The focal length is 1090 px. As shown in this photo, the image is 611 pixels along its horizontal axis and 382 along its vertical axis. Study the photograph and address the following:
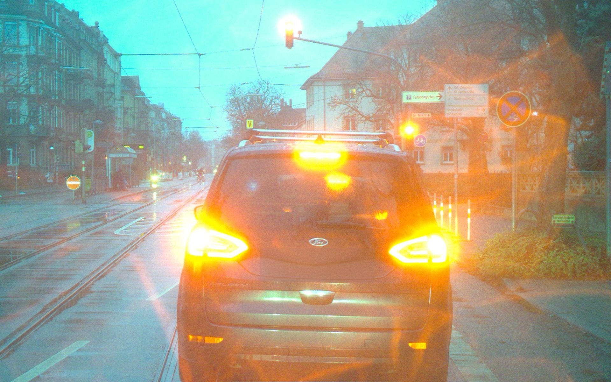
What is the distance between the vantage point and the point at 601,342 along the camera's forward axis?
10.6 meters

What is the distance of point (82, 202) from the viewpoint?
48340mm

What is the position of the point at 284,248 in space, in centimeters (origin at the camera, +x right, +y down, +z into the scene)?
(-12, 38, 671)

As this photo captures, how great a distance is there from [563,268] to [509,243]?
199 centimetres

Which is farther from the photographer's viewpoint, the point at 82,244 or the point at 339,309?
the point at 82,244

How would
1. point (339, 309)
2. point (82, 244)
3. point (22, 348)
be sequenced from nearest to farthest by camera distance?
point (339, 309), point (22, 348), point (82, 244)

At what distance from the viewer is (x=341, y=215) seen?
6.73 m

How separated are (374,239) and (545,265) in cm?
963

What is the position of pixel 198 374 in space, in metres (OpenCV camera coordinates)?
(-0.64, 1.14, 6.66)

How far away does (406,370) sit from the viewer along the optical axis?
6720 millimetres

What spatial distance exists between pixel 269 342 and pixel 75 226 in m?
42.8

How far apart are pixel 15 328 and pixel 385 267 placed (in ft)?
16.3

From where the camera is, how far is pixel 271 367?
663 cm

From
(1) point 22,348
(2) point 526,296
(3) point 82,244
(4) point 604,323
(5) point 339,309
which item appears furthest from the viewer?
(3) point 82,244

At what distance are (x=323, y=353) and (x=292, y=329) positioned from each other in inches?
9.3

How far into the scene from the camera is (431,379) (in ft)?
21.9

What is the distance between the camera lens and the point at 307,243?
669 cm

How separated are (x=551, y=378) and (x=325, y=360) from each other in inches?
106

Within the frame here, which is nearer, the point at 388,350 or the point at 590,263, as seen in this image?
the point at 388,350

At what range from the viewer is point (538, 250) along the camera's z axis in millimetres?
16181

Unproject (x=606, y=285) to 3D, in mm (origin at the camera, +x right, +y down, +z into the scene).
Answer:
(4150, 1334, 14916)

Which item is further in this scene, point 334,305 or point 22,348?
point 22,348

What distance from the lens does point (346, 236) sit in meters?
6.70
